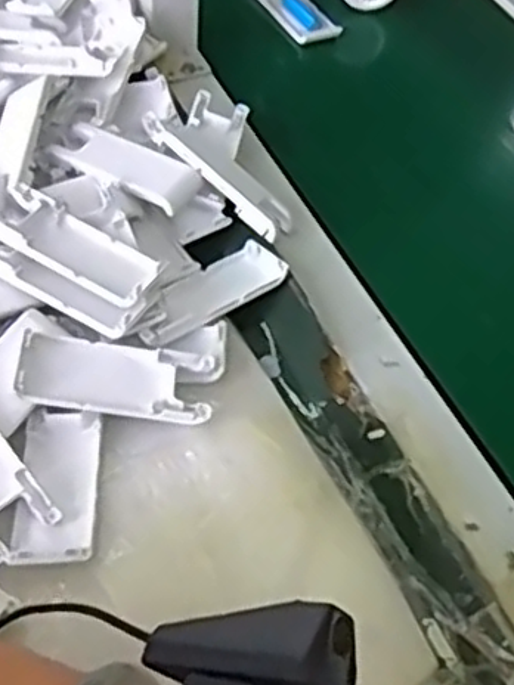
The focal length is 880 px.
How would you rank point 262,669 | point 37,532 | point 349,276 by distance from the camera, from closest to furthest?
1. point 262,669
2. point 37,532
3. point 349,276

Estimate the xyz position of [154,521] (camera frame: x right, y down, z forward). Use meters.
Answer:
(-0.051, 0.089, 0.450)

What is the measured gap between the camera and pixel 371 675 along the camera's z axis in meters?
0.415

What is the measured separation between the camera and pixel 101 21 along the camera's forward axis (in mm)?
647

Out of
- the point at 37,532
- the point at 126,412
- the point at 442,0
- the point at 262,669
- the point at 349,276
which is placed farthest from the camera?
the point at 442,0

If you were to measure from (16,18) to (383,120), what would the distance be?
14.23 inches

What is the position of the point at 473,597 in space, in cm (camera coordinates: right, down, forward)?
(10.8, 12.7, 45.0)

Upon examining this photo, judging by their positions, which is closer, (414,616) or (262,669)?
(262,669)

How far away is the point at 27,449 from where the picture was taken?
1.520 ft

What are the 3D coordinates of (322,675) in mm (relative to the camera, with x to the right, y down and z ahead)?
(21, 106, 291)

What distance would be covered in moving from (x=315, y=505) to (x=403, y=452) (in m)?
0.064

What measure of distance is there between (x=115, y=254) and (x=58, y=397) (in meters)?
0.090

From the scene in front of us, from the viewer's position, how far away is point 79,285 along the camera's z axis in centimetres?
49.1

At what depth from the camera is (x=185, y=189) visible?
1.825 feet

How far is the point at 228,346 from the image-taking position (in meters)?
0.518

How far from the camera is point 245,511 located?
456 mm

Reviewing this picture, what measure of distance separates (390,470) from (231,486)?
0.090 metres

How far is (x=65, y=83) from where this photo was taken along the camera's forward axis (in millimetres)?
597

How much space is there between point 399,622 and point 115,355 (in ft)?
0.656

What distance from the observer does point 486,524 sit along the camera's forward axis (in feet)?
1.554

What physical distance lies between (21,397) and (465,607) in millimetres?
248

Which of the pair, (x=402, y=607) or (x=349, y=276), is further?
(x=349, y=276)

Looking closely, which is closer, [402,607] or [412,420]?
[402,607]
